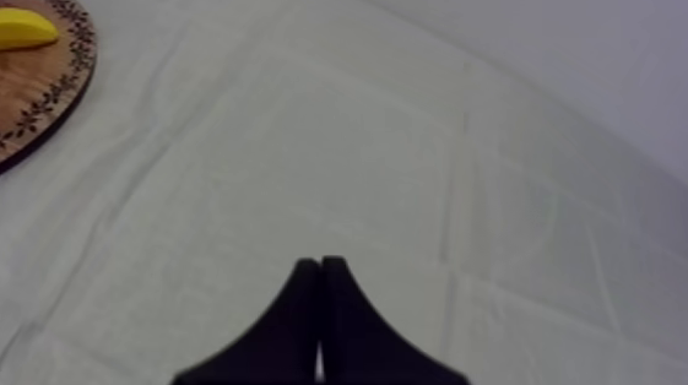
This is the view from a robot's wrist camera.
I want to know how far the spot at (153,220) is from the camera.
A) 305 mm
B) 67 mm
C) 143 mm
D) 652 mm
A)
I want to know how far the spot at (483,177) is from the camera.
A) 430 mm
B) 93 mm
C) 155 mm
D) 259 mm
A)
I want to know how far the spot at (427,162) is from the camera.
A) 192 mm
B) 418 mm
B)
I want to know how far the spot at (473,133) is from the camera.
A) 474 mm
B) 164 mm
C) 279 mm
A)
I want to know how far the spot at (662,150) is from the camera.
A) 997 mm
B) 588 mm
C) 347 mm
B)
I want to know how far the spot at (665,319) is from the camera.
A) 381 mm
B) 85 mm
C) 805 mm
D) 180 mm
A)
